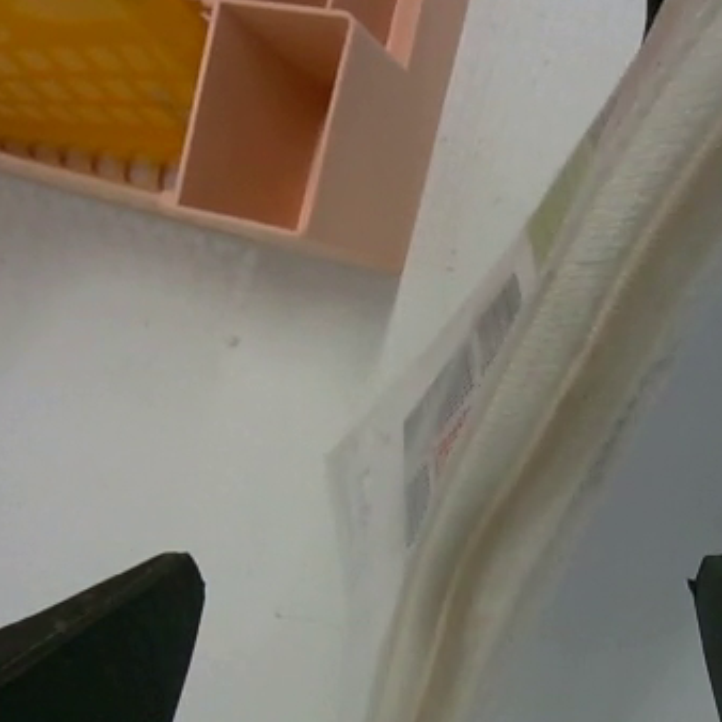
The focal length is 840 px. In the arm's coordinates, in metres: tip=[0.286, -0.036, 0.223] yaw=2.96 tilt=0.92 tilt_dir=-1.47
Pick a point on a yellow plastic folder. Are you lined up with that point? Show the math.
Yellow plastic folder: at (56, 54)
Spot straight below the gripper: (646, 511)
Offset right in the image: about -0.218 m
Offset up in the image: about 0.189 m
Image right, in the arm's axes = (cos(yaw), sin(yaw)) = (cos(2.96), sin(2.96)) = (-0.984, 0.181)
Image up, in the arm's axes = (-sin(yaw), cos(yaw)) = (-0.181, -0.984)
Move = offset right * image right + offset up * image up = -0.218 * (-0.984, 0.181) + 0.189 * (-0.181, -0.984) = (0.180, -0.225) m
Goal = tip + move = (0.286, -0.036) + (0.180, -0.225) = (0.466, -0.261) m
Distance to move = sqrt(0.180^2 + (-0.225)^2) = 0.288 m
Lined up (within 0.02 m)? 0.288 >= 0.02, so no
